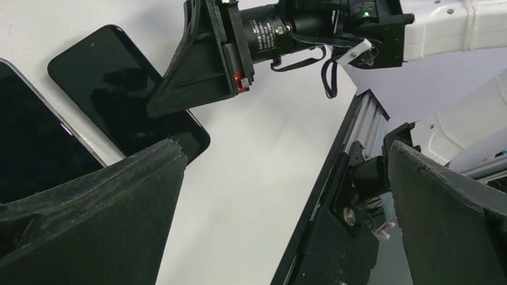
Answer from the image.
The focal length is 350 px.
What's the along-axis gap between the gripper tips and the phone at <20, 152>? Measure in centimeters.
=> 5.3 centimetres
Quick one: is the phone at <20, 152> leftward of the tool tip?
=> Yes
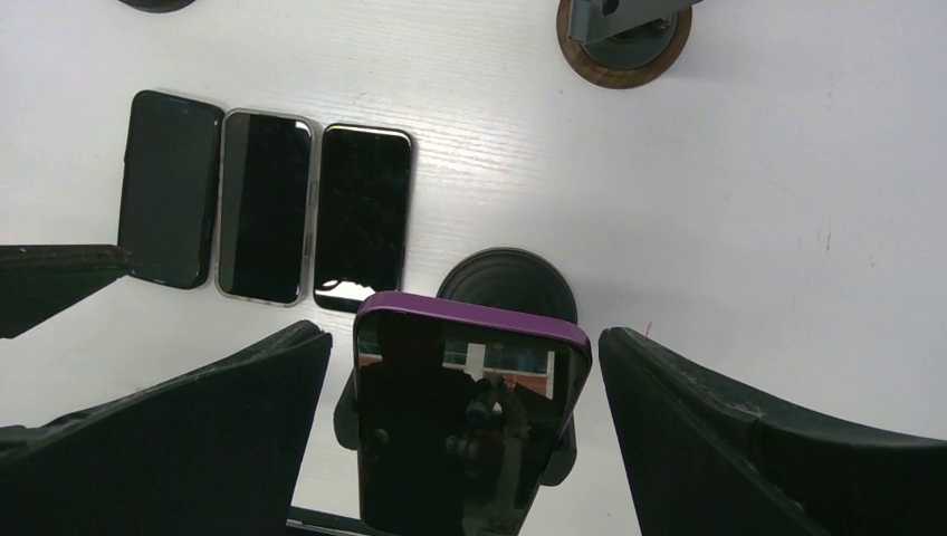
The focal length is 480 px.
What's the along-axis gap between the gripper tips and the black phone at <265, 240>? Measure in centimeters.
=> 17.9 centimetres
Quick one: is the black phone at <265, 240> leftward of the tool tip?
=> Yes
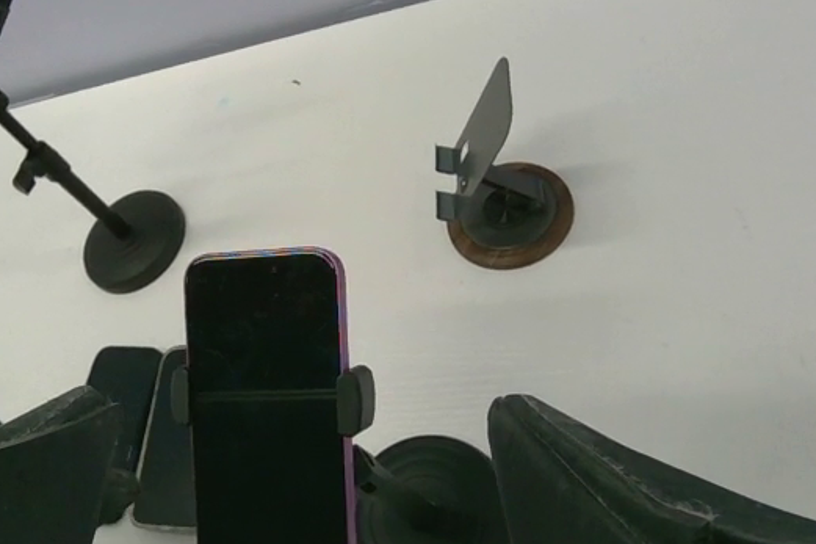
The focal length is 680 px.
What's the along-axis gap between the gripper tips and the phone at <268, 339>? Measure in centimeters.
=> 8.7 centimetres
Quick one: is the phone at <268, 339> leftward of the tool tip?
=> Yes
